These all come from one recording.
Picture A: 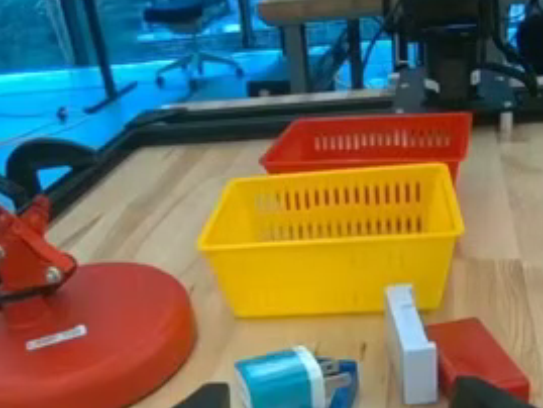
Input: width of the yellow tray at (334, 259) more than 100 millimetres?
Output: Yes
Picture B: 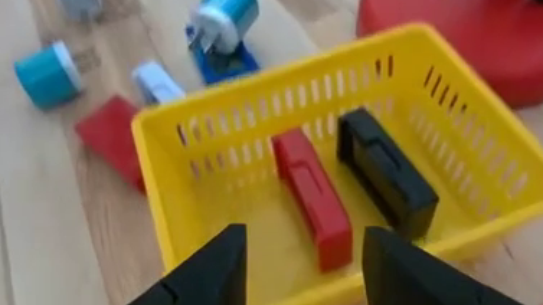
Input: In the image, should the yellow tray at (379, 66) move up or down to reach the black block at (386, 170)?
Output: down
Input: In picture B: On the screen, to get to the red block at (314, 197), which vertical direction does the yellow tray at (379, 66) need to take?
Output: down
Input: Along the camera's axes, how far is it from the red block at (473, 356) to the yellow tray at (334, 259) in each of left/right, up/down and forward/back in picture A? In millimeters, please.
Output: 66 to the left, 50 up, 45 forward
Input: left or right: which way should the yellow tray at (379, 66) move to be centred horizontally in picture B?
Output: left
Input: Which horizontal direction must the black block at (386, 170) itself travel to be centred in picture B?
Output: left
